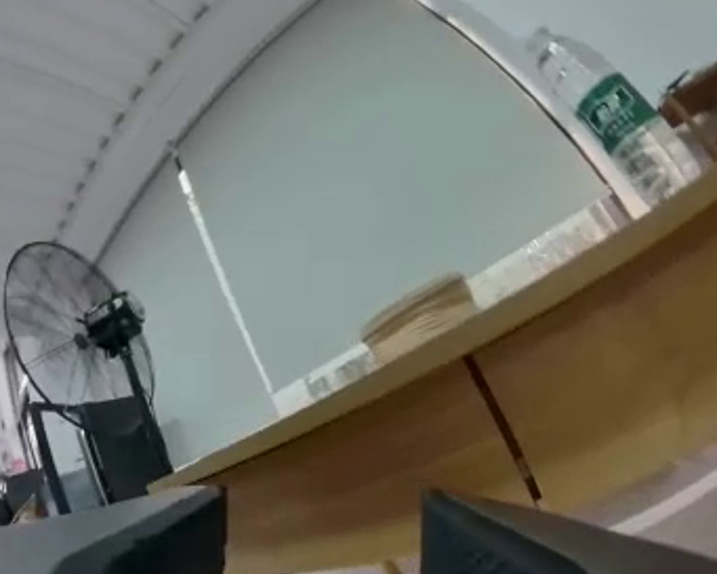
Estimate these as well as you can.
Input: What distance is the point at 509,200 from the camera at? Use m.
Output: About 1.341 m.
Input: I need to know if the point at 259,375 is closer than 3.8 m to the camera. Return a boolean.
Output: True
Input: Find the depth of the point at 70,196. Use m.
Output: About 2.294 m.
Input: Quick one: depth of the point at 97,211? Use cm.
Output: About 234.3 cm.
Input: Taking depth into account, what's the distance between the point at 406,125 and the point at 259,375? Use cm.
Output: About 157.9 cm.
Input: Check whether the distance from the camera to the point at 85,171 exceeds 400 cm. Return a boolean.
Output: False
